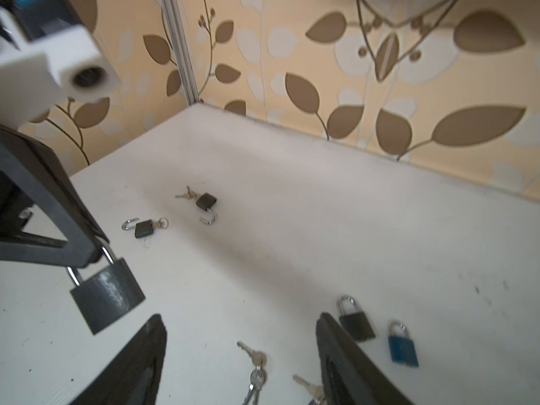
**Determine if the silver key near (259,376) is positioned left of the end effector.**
No.

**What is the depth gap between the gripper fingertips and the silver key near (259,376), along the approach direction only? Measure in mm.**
About 84mm.

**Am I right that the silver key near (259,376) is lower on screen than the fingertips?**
Yes.

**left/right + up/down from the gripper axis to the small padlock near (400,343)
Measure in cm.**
You'd move 18.4cm to the right and 17.0cm down.

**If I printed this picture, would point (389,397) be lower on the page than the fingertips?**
Yes.

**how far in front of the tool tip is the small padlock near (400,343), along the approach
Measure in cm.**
Around 9.7cm forward.

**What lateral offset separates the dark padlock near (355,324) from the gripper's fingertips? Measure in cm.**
Approximately 14.1cm to the right.

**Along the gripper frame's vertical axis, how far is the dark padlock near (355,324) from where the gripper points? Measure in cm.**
You'd move 16.6cm down.

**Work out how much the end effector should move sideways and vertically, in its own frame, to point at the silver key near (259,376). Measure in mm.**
It's 22mm to the right and 202mm down in the gripper's frame.

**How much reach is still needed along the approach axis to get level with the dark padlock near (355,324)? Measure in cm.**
Close to 11.8cm.

